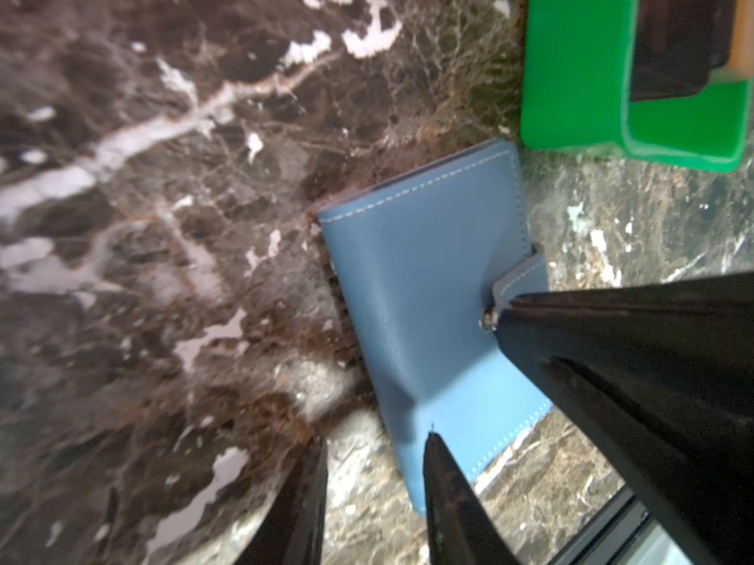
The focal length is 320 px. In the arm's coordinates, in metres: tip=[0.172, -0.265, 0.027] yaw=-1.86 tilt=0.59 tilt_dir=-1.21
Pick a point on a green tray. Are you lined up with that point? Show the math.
Green tray: at (581, 117)
Spot straight below the gripper: (343, 421)
Offset right in the picture: about 0.068 m
Offset up in the picture: about 0.093 m
Picture right, in the arm's axes = (cos(yaw), sin(yaw)) = (cos(-1.86), sin(-1.86)) = (-0.285, -0.958)
Picture up, in the arm's axes = (-sin(yaw), cos(yaw)) = (0.958, -0.285)
Move = offset right * picture right + offset up * picture up = 0.068 * (-0.285, -0.958) + 0.093 * (0.958, -0.285) = (0.070, -0.092) m
New position = tip + move = (0.172, -0.265) + (0.070, -0.092) = (0.242, -0.357) m
Distance to move = sqrt(0.070^2 + (-0.092)^2) = 0.116 m
Lined up (within 0.02 m)? 0.116 >= 0.02, so no
